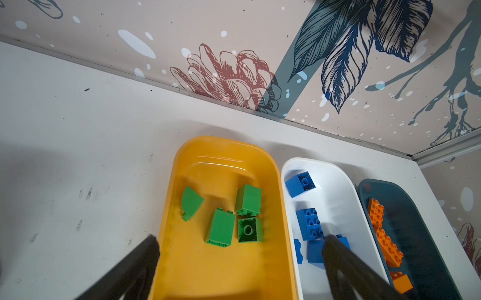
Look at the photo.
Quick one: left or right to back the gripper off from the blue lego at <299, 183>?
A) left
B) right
A

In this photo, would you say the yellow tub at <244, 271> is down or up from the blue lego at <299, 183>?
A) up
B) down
B

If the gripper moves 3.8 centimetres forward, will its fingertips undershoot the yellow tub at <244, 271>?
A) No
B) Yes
B

